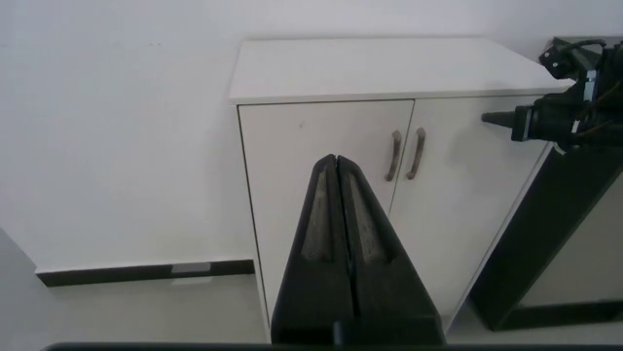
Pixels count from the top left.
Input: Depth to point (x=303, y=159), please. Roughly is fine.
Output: 41 cm
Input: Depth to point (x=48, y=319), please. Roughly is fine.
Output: 79 cm
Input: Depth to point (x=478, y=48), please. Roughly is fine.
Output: 51 cm
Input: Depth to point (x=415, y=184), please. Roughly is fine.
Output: 46 cm
